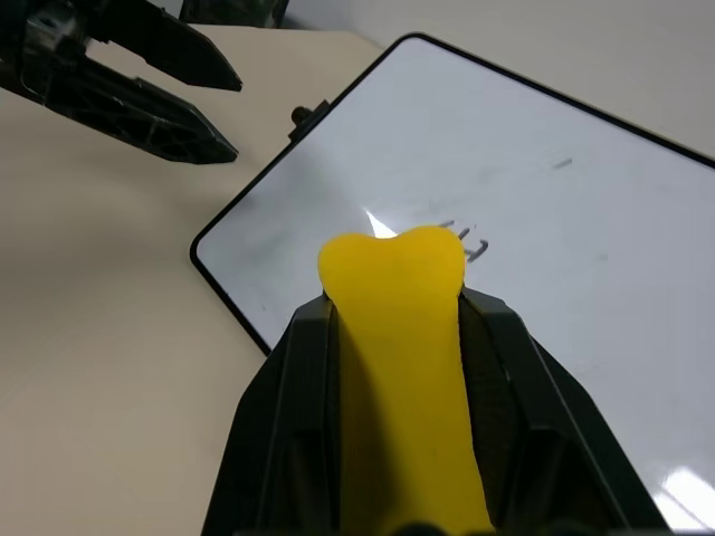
(1) Which one's further back, pixel (435, 456) or pixel (575, 238)?
Options: pixel (435, 456) | pixel (575, 238)
Solution: pixel (575, 238)
(2) Depth of pixel (400, 323) from the viewer?
Options: 15.6cm | 5.1cm | 27.3cm | 8.9cm
Solution: 8.9cm
(3) Which one is less deep in the scene, pixel (430, 161) or pixel (321, 355)?
Options: pixel (430, 161) | pixel (321, 355)
Solution: pixel (321, 355)
(4) Can you tell how far pixel (585, 423) is from the camera?
Options: 3.6cm | 18.4cm | 6.2cm | 10.7cm
Solution: 6.2cm
(5) What's the depth of pixel (427, 479) in this frame?
Options: 7.9cm | 14.2cm | 25.5cm
Solution: 7.9cm
(6) dist pixel (430, 161) to pixel (435, 456)?
Options: 31.7cm | 53.9cm | 18.7cm | 91.5cm
Solution: 18.7cm
(7) Pixel (427, 479) and pixel (575, 238): distance?
Options: 15.2cm | 26.1cm
Solution: 15.2cm
